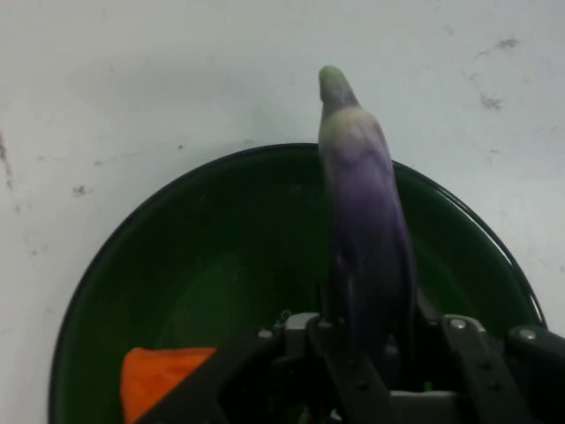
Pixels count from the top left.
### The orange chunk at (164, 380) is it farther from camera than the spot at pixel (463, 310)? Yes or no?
No.

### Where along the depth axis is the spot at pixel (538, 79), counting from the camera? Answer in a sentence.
Looking through the camera, the spot at pixel (538, 79) is about 29.6 cm away.

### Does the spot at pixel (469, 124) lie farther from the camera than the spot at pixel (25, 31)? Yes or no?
No.

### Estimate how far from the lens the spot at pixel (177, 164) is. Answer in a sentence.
Seen from the camera, the spot at pixel (177, 164) lies at a depth of 30.2 cm.

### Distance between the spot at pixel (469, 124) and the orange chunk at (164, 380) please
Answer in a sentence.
The distance separating the spot at pixel (469, 124) and the orange chunk at (164, 380) is roughly 20.3 cm.

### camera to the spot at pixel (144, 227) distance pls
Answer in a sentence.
The spot at pixel (144, 227) is at a depth of 26.5 cm.

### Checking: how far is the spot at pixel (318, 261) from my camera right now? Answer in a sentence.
The spot at pixel (318, 261) has a depth from the camera of 27.6 cm.

